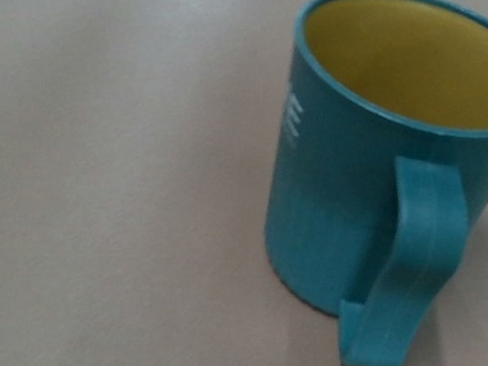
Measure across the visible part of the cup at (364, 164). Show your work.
Real size ≈ 11.7 cm
Edge pixels: (293, 292), (454, 4)
Size in the image = √((454 − 293)² + (292 − 4)²) = 330 px
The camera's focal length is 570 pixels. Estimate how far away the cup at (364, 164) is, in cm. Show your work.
Distance from the camera = focal length × real size ÷ size in the image = 570 × 11.7 ÷ 330 = 20.2 cm
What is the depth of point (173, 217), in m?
0.224
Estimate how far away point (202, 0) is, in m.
0.357
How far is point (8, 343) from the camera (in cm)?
17.4
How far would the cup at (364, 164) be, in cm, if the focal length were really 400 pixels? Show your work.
Distance from the camera = focal length × real size ÷ size in the image = 400 × 11.7 ÷ 330 = 14.2 cm
